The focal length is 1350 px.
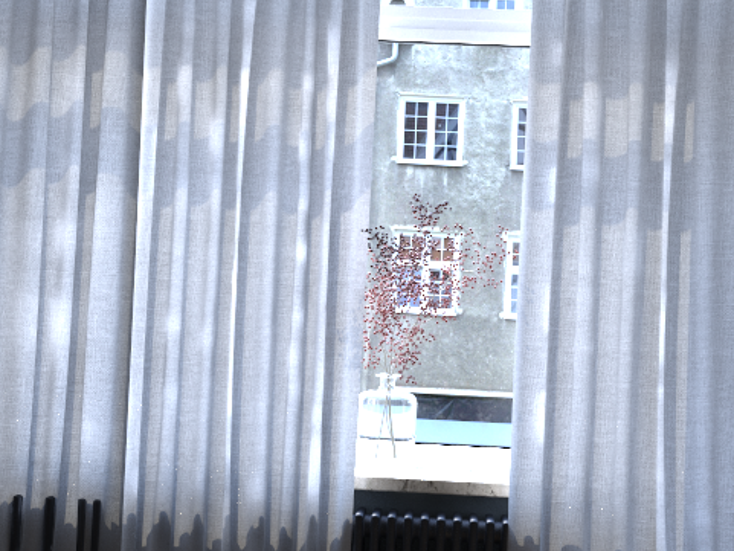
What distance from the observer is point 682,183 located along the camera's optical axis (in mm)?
3705

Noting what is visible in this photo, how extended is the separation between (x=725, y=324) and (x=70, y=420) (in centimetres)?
184

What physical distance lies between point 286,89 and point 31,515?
140 cm

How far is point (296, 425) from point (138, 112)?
0.99 meters

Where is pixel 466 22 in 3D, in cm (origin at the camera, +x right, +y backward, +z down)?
(31, -417, -78)

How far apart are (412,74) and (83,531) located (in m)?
1.68

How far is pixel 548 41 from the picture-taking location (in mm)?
3779

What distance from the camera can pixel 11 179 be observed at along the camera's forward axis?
3.86 m

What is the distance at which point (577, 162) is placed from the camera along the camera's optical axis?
12.2 ft

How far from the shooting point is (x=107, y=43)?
389 centimetres

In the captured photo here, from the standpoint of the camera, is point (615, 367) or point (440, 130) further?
point (440, 130)

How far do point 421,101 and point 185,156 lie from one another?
79cm

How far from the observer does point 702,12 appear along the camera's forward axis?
3756 millimetres

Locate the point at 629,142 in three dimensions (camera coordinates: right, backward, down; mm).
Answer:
(735, -3765, -372)

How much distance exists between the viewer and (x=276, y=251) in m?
3.81

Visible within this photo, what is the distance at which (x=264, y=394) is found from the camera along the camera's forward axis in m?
3.82

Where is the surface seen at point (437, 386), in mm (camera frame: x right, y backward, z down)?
(217, -4171, 343)

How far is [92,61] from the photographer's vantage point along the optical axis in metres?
3.84

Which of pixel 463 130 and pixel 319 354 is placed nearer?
pixel 319 354

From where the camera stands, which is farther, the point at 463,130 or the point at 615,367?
the point at 463,130

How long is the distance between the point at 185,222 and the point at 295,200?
0.33 meters
